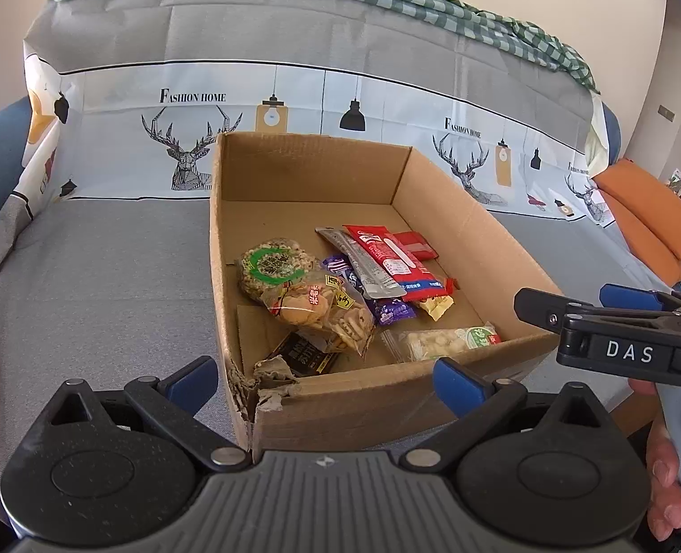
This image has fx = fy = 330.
the dark flat packet @ 302,354 z-depth:
0.26 m
real distance the dark flat packet @ 302,354 to the spot at 525,398:
0.19 m
measured depth of the spot at 315,189:
0.46 m
depth to the spot at 525,398:
0.08 m
the spot at 113,38 depth:
0.38 m
the spot at 112,423 distance from lens:
0.06 m
farther from camera (the spot at 533,73 vs the spot at 260,190):
the spot at 533,73
